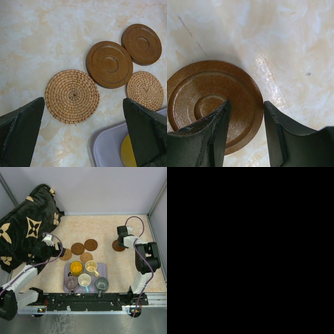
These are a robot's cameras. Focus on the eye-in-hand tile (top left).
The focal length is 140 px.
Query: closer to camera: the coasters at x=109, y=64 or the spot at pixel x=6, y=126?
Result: the spot at pixel x=6, y=126
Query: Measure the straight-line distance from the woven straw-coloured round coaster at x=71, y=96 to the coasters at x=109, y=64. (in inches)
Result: 4.3 inches
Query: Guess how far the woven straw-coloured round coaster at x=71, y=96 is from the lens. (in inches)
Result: 10.5 inches
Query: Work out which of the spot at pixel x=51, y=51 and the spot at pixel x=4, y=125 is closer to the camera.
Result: the spot at pixel x=4, y=125
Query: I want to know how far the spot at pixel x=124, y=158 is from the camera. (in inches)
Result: 9.8 inches
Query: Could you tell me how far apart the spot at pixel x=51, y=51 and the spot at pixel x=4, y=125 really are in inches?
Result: 8.9 inches
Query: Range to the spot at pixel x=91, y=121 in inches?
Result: 10.5 inches
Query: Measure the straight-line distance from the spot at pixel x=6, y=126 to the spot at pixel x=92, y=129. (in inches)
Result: 8.2 inches
